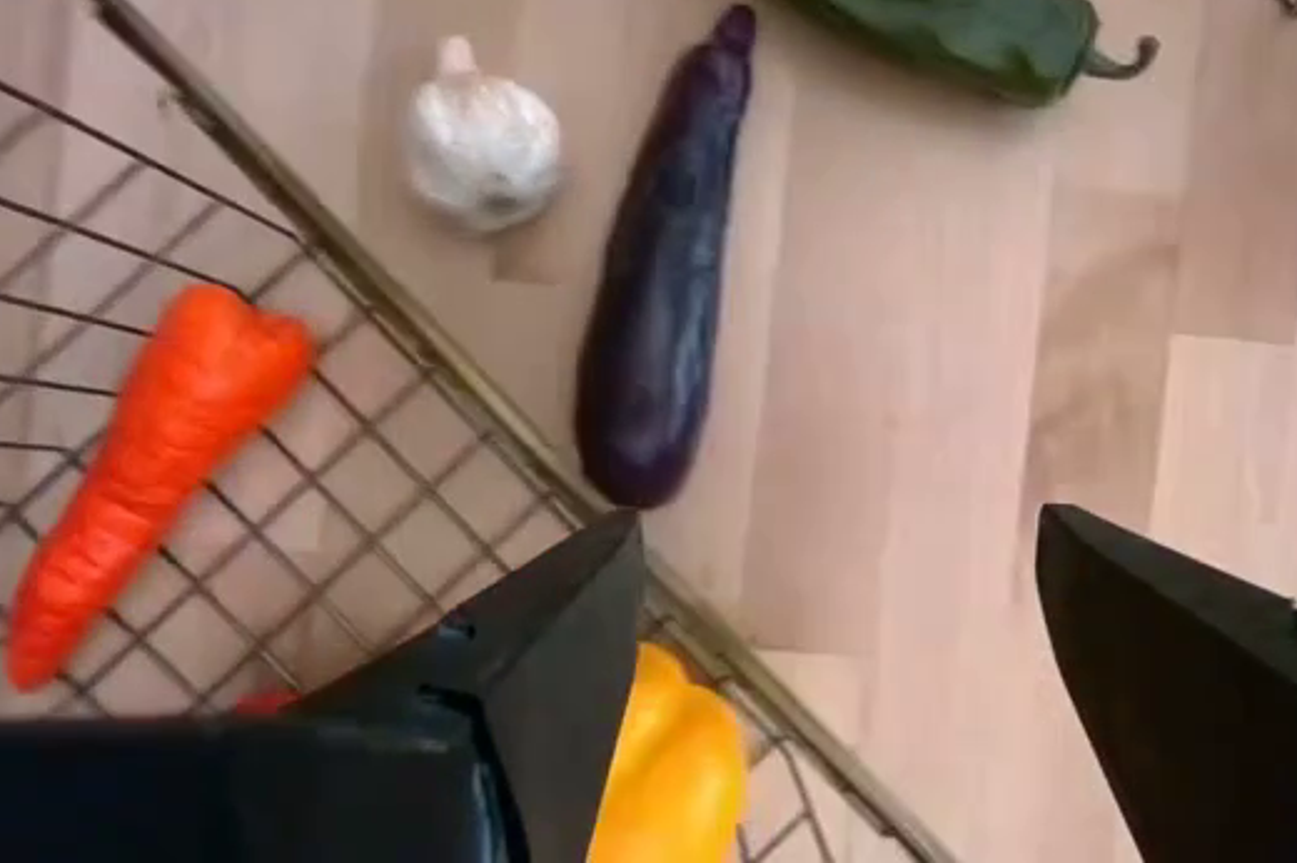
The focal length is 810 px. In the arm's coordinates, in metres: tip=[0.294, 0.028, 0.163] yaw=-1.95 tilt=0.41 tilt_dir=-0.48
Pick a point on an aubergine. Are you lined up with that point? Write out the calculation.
Aubergine: pixel (647, 355)
Going straight down, the gripper lands at: (766, 495)
Gap right in the image ~ -0.038 m
Gap up in the image ~ 0.042 m
Image right, in the arm's axes = (cos(yaw), sin(yaw)) = (cos(-1.95), sin(-1.95)) = (-0.370, -0.929)
Image up, in the arm's axes = (-sin(yaw), cos(yaw)) = (0.929, -0.370)
Move = gap right * image right + gap up * image up = -0.038 * (-0.370, -0.929) + 0.042 * (0.929, -0.370) = (0.053, 0.020) m
New position = tip + move = (0.294, 0.028) + (0.053, 0.020) = (0.347, 0.048) m
Distance to move = sqrt(0.053**2 + 0.020**2) = 0.057 m
Lined up (within 0.02 m)? 0.057 >= 0.02, so no
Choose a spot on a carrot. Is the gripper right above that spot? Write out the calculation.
Carrot: pixel (220, 367)
Going straight down, the gripper lands at: (766, 495)
Gap right in the image ~ -0.159 m
Gap up in the image ~ 0.037 m
Image right, in the arm's axes = (cos(yaw), sin(yaw)) = (cos(-1.95), sin(-1.95)) = (-0.370, -0.929)
Image up, in the arm's axes = (-sin(yaw), cos(yaw)) = (0.929, -0.370)
Move = gap right * image right + gap up * image up = -0.159 * (-0.370, -0.929) + 0.037 * (0.929, -0.370) = (0.093, 0.134) m
New position = tip + move = (0.294, 0.028) + (0.093, 0.134) = (0.387, 0.162) m
Distance to move = sqrt(0.093**2 + 0.134**2) = 0.163 m
Lined up (within 0.02 m)? 0.163 >= 0.02, so no
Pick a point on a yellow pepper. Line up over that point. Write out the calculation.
Yellow pepper: pixel (674, 779)
Going straight down, the gripper lands at: (766, 495)
Gap right in the image ~ -0.027 m
Gap up in the image ~ -0.072 m
Image right, in the arm's axes = (cos(yaw), sin(yaw)) = (cos(-1.95), sin(-1.95)) = (-0.370, -0.929)
Image up, in the arm's axes = (-sin(yaw), cos(yaw)) = (0.929, -0.370)
Move = gap right * image right + gap up * image up = -0.027 * (-0.370, -0.929) + (-0.072) * (0.929, -0.370) = (-0.057, 0.052) m
New position = tip + move = (0.294, 0.028) + (-0.057, 0.052) = (0.237, 0.080) m
Distance to move = sqrt((-0.057)**2 + 0.052**2) = 0.077 m
Lined up to begin with (within 0.02 m)? 0.077 >= 0.02, so no
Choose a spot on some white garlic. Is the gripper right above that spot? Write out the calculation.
White garlic: pixel (482, 125)
Going straight down, the gripper lands at: (766, 495)
Gap right in the image ~ -0.084 m
Gap up in the image ~ 0.105 m
Image right, in the arm's axes = (cos(yaw), sin(yaw)) = (cos(-1.95), sin(-1.95)) = (-0.370, -0.929)
Image up, in the arm's axes = (-sin(yaw), cos(yaw)) = (0.929, -0.370)
Move = gap right * image right + gap up * image up = -0.084 * (-0.370, -0.929) + 0.105 * (0.929, -0.370) = (0.129, 0.039) m
New position = tip + move = (0.294, 0.028) + (0.129, 0.039) = (0.423, 0.067) m
Distance to move = sqrt(0.129**2 + 0.039**2) = 0.135 m
Lined up (within 0.02 m)? 0.135 >= 0.02, so no
